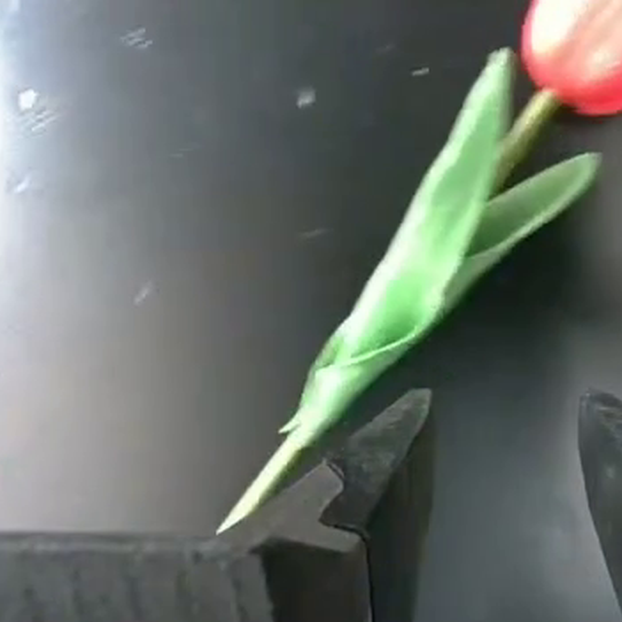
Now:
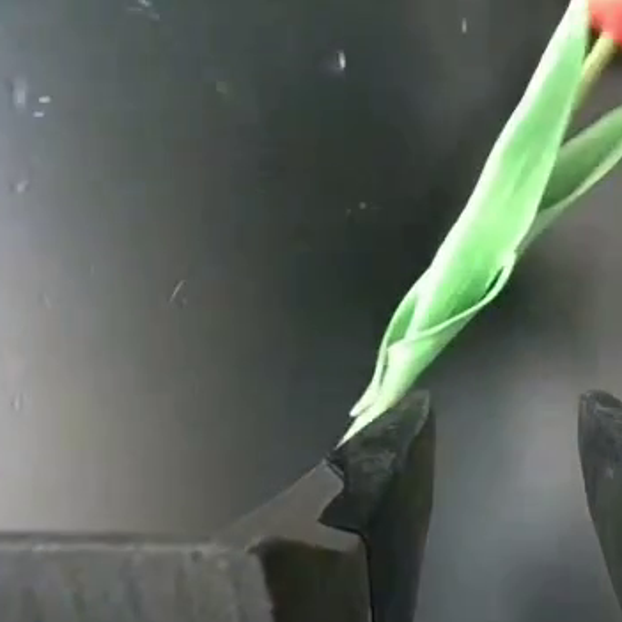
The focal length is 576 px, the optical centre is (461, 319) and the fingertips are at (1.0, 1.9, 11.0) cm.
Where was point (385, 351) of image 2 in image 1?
[314, 375]
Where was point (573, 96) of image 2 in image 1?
[499, 156]
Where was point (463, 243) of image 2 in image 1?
[390, 284]
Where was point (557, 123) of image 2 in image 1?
[476, 183]
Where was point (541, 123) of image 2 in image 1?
[460, 183]
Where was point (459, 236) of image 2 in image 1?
[386, 278]
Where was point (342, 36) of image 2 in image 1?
[308, 75]
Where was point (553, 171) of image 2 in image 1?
[479, 223]
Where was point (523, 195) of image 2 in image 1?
[446, 245]
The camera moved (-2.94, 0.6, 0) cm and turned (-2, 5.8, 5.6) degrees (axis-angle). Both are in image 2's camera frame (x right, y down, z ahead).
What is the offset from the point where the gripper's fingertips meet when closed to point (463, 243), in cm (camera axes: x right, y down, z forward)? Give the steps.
Match in image 1: (390, 284)
Lens distortion: small
With the camera's turn undone = (390, 284) rotated by (2, -5.8, -5.6) degrees = (326, 273)
Parallax in x = 326 - 463 = -137 px
Pixels from centre = 326 - 461 = -135 px
Depth = (focal length * move right - pixels from centre * move ahead) / parallax = (576 * (-2.94) - (-135) * 0) / (-137) = (-1693.44 - 0) / (-137) = -1693.44 / (-137) = 12.4 cm
Right of the camera = (x - centre x) * depth / focal length = (463 - 461) * 12.4 / 576 = 0.0 cm
Down from the camera = (y - centre y) * depth / focal length = (243 - 319) * 12.4 / 576 = -1.6 cm
Offset = (right, down, depth) - fingertips = (0.0, -1.6, 12.4) - (1.0, 1.9, 11.0) = (-1.0, -3.5, 1.4) cm
Would the fingertips close on that exact spot? no
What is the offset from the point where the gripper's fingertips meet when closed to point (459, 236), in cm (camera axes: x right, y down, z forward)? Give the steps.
Match in image 1: (386, 278)
Lens distortion: small
With the camera's turn undone = (386, 278) rotated by (2, -5.8, -5.6) degrees = (321, 267)
Parallax in x = 321 - 459 = -138 px
Pixels from centre = 321 - 461 = -140 px
Depth = (focal length * move right - pixels from centre * move ahead) / parallax = (576 * (-2.94) - (-140) * 0) / (-138) = (-1693.44 - 0) / (-138) = -1693.44 / (-138) = 12.3 cm
Right of the camera = (x - centre x) * depth / focal length = (459 - 461) * 12.3 / 576 = 0.0 cm
Down from the camera = (y - centre y) * depth / focal length = (236 - 319) * 12.3 / 576 = -1.8 cm
Offset = (right, down, depth) - fingertips = (0.0, -1.8, 12.3) - (1.0, 1.9, 11.0) = (-1.0, -3.7, 1.3) cm
Would the fingertips close on that exact spot? no
